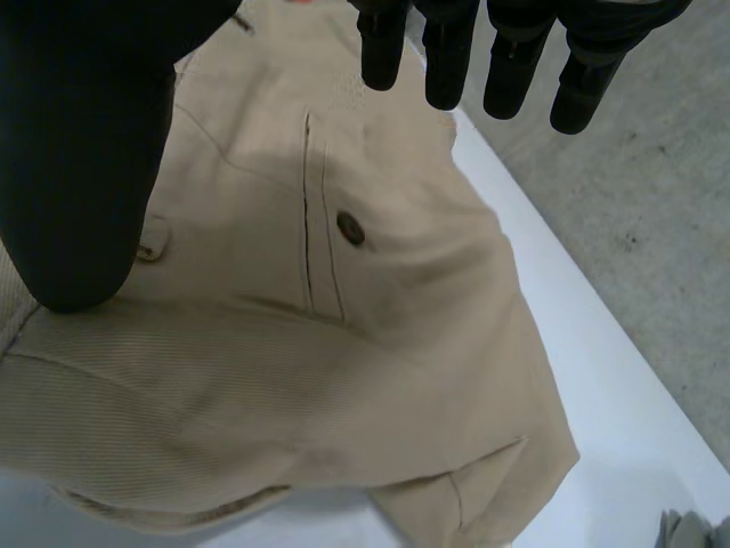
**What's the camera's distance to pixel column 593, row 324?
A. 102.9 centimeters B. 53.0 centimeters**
B

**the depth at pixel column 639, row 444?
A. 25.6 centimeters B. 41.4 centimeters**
B

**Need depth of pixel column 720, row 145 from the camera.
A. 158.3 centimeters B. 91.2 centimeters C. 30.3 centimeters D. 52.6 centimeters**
D

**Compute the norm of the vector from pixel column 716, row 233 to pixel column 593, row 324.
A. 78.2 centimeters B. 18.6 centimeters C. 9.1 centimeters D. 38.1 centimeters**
B

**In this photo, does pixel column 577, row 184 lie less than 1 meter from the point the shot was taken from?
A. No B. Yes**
B

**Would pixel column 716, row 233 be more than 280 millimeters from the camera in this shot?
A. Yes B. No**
A

